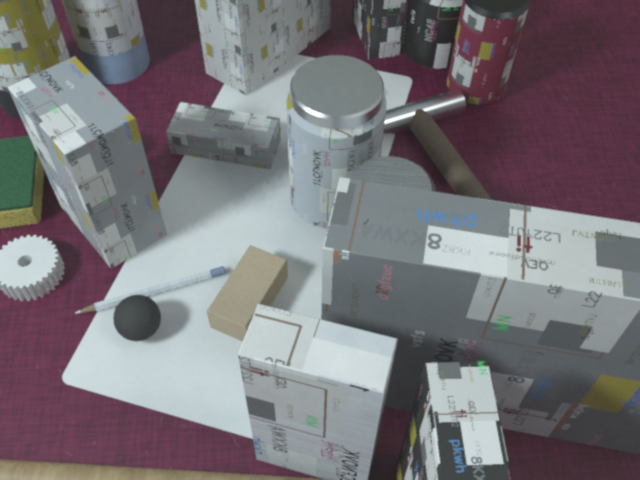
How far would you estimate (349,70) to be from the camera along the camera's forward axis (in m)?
0.606

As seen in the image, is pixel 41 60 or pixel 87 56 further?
pixel 87 56

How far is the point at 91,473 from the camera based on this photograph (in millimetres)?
525

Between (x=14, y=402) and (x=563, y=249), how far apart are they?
17.56 inches

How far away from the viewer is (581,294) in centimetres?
41.0

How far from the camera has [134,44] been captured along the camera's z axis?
2.596ft

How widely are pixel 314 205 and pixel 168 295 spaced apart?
0.515 feet

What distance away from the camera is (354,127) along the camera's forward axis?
587 millimetres

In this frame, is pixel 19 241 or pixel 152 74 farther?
pixel 152 74

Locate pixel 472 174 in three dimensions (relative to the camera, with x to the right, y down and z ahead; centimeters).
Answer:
(15.1, -6.5, 70.6)

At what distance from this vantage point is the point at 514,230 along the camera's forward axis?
0.432m

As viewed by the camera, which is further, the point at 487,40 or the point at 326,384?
the point at 487,40

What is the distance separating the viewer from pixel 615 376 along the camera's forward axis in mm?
476

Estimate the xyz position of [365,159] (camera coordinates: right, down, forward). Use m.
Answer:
(0.040, -0.070, 0.619)

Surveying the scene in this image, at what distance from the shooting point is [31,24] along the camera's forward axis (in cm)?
69.5

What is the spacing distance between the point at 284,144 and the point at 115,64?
0.214 meters

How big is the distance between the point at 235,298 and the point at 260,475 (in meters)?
0.151
